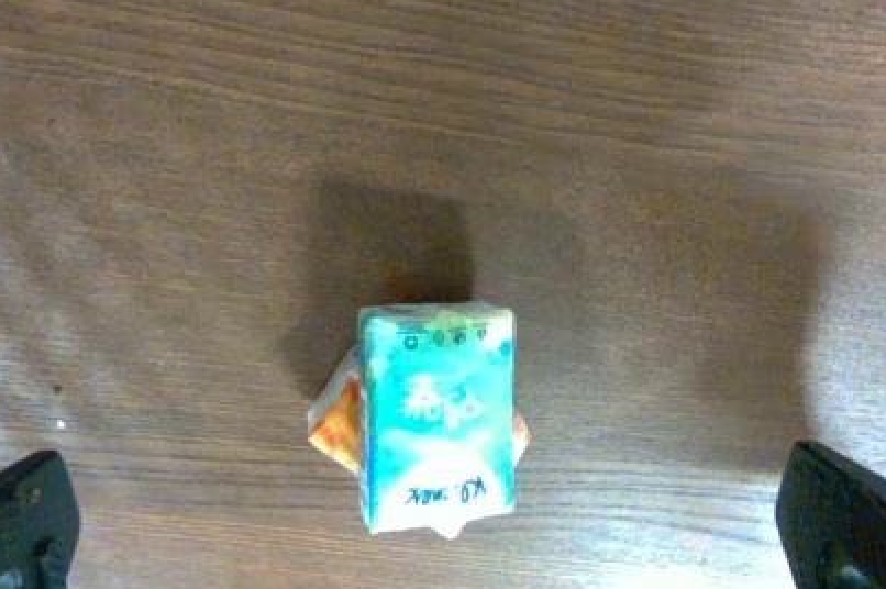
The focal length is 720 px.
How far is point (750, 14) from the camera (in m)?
0.263
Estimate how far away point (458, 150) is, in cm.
27.0
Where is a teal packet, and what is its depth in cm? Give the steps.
Pixel: (438, 346)
Edges: (436, 304), (438, 532)
Apparent size = sqrt((438 - 436)^2 + (532 - 304)^2) = 228 px
Real size: about 8.0 cm
Distance from the camera = focal length * real size / apparent size = 720 * 8.0 / 228 = 25.3 cm
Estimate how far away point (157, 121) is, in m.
0.262
